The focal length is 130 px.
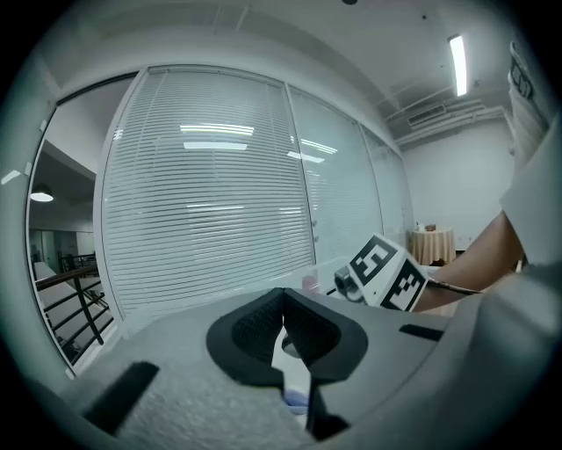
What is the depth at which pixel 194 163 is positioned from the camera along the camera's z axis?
504 mm

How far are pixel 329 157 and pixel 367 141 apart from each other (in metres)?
0.94

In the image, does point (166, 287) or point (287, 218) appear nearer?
point (166, 287)

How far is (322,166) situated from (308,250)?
1.892 ft

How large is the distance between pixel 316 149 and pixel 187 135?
792 mm

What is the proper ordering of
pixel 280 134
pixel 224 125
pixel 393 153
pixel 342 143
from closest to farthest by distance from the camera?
pixel 224 125 → pixel 280 134 → pixel 342 143 → pixel 393 153

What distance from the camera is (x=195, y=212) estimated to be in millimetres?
502

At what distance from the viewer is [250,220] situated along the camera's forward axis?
613 mm

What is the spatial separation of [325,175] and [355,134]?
876 mm

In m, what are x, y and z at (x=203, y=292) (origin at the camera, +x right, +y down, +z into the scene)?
(-0.340, 0.296, 0.490)

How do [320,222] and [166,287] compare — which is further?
[320,222]

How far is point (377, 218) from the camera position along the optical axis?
3.909 feet

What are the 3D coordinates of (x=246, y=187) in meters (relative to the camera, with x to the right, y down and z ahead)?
(-0.170, -0.176, 0.612)

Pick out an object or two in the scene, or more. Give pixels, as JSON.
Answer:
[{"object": "cloth", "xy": [292, 370]}]

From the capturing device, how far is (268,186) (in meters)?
0.67

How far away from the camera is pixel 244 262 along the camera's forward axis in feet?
1.92

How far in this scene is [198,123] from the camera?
506mm

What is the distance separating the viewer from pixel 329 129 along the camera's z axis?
0.95 m
